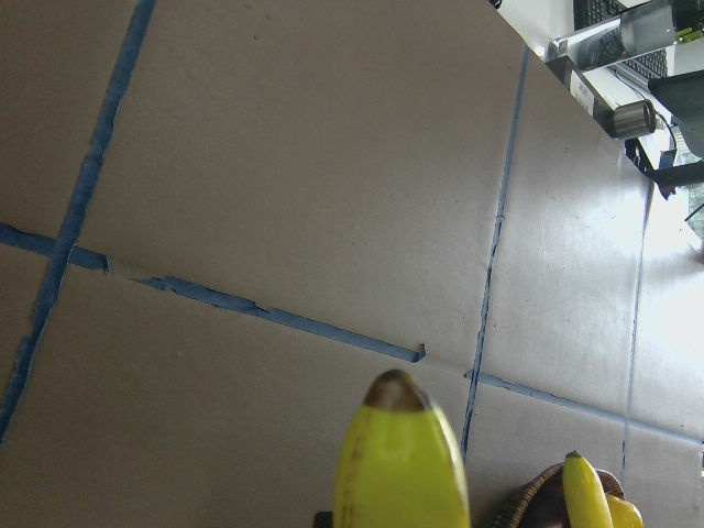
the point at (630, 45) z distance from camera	78.5 centimeters
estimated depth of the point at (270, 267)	36.8 centimeters
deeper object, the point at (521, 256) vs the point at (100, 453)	The point at (521, 256)
